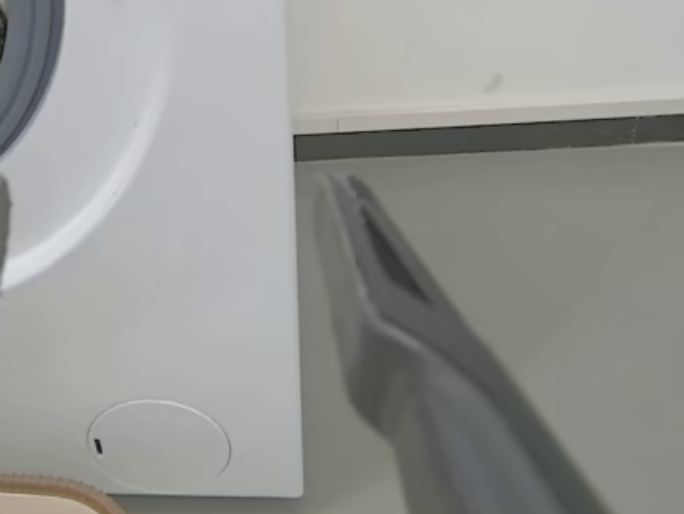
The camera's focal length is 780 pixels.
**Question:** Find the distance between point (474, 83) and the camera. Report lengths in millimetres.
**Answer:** 1113 millimetres

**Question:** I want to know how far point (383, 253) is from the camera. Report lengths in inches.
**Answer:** 4 inches

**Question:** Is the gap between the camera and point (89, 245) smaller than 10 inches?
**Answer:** no

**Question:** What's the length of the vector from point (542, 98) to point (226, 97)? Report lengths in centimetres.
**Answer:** 77 centimetres

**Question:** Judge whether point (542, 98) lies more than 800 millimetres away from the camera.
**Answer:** yes

